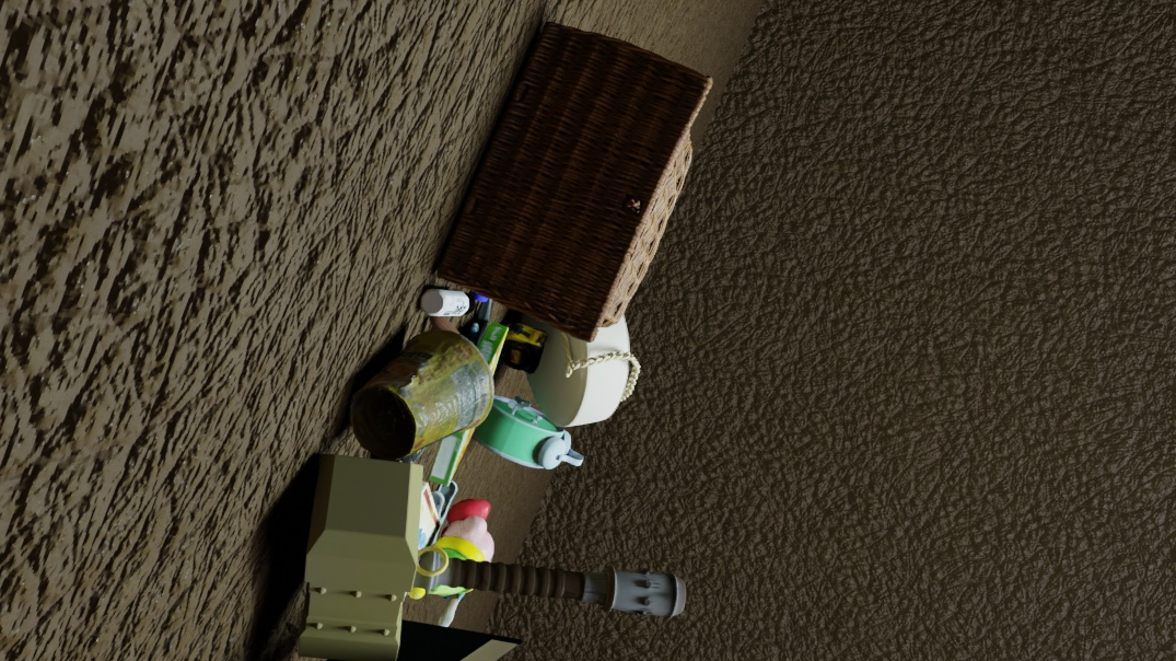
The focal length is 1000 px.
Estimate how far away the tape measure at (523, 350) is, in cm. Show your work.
Opposite edges: (528, 325), (517, 369)
Actual size across the line of sight ≈ 6.0 cm
Size in the image = √((528 − 517)² + (369 − 325)²) = 45 px
Distance = focal length × actual size ÷ size in the image = 1000 × 6.0 ÷ 45 = 133.3 cm
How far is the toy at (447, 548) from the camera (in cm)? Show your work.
Opposite edges: (481, 499), (419, 599)
Actual size across the line of sight ≈ 13.8 cm
Size in the image = √((481 − 419)² + (599 − 499)²) = 118 px
Distance = focal length × actual size ÷ size in the image = 1000 × 13.8 ÷ 118 = 116.9 cm
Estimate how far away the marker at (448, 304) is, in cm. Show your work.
Opposite edges: (419, 302), (471, 302)
Actual size across the line of sight ≈ 5.0 cm
Size in the image = 471 − 419 = 52 px
Distance = focal length × actual size ÷ size in the image = 1000 × 5.0 ÷ 52 = 96.2 cm
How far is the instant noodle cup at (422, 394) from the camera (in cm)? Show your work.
Opposite edges: (350, 426), (488, 366)
Actual size across the line of sight ≈ 13.0 cm
Size in the image = √((488 − 350)² + (426 − 366)²) = 150 px
Distance = focal length × actual size ÷ size in the image = 1000 × 13.0 ÷ 150 = 86.7 cm
